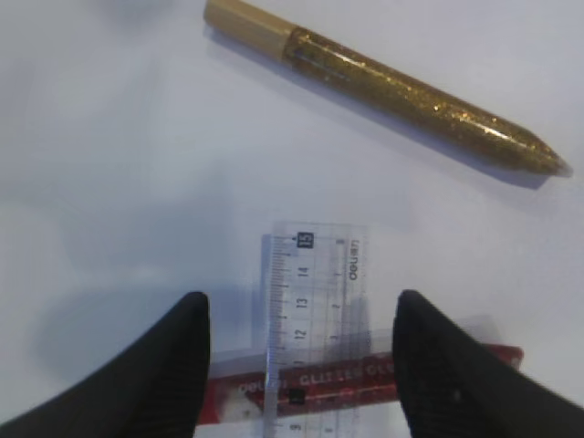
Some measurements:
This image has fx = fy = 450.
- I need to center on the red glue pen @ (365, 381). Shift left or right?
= right
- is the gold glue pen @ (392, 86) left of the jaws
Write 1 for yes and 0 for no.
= 0
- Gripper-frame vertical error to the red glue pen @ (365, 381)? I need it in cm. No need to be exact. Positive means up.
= -3
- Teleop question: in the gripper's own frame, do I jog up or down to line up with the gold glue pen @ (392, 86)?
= up
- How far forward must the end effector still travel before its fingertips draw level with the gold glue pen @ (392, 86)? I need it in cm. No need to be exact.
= 5
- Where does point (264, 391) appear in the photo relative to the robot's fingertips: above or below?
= below
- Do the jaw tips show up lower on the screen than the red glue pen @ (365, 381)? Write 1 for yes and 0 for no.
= 0
